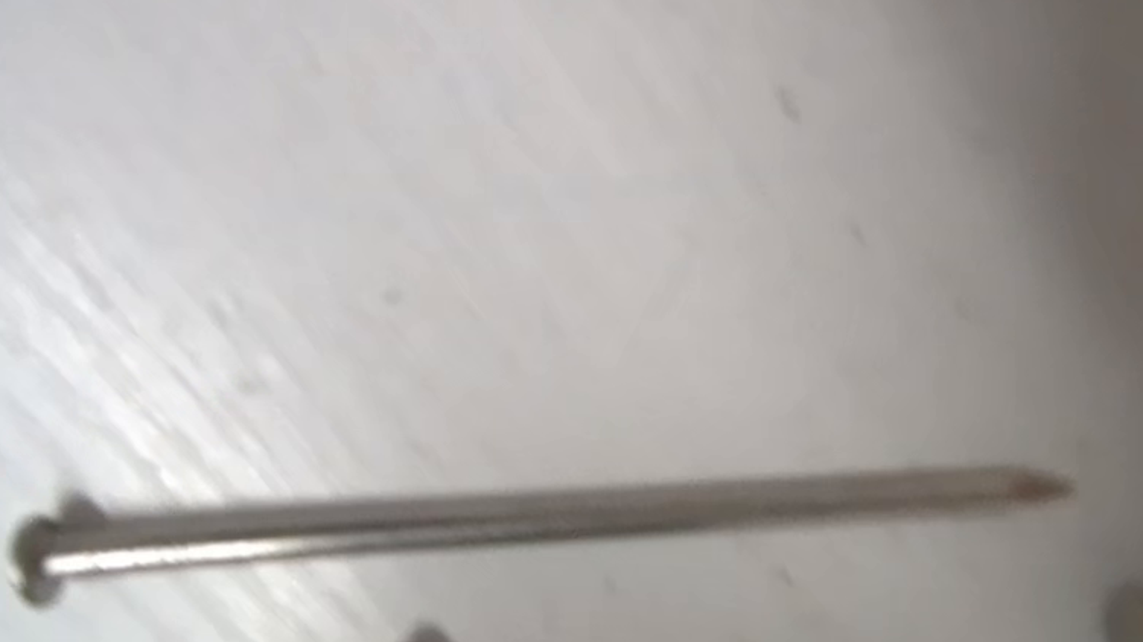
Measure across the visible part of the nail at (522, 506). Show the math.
True span ≈ 7.3 cm
Endpoints: (9, 558), (874, 471)
Apparent span = √((874 − 9)² + (558 − 471)²) = 869 px
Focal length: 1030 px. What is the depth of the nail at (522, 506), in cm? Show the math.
Distance from the camera = focal length × true span ÷ apparent span = 1030 × 7.3 ÷ 869 = 8.7 cm
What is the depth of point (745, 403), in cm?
8.5
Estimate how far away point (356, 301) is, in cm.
8.3
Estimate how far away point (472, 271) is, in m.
0.083
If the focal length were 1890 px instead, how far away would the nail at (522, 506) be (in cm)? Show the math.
Distance from the camera = focal length × true span ÷ apparent span = 1890 × 7.3 ÷ 869 = 15.9 cm
